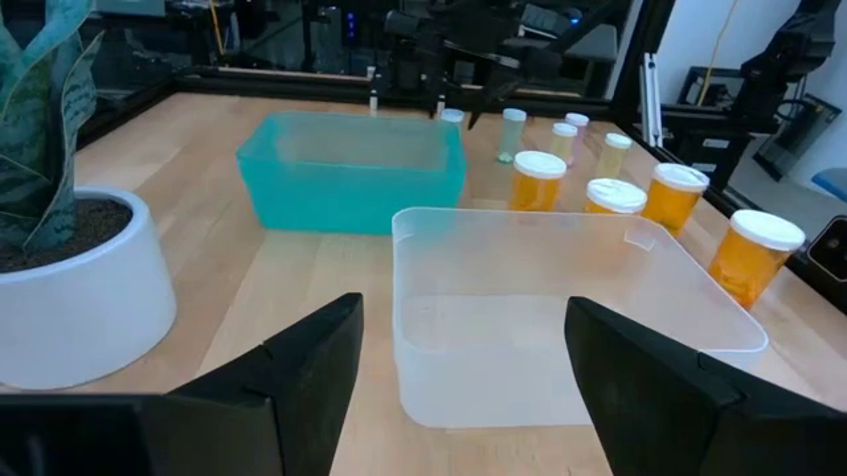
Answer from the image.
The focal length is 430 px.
<question>Tell me how far the end effector's fingertips are from the white lid at [769, 230]. Tell me briefly.</question>
<answer>Estimated at 12.4 inches.</answer>
<question>Tell me how far the end effector's fingertips are from the white cap at [543, 165]. Tell me briefly.</question>
<answer>Estimated at 11.7 inches.</answer>
<question>Tell me how far the end effector's fingertips are from the teal bin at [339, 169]. Tell me briefly.</question>
<answer>Estimated at 10.2 inches.</answer>
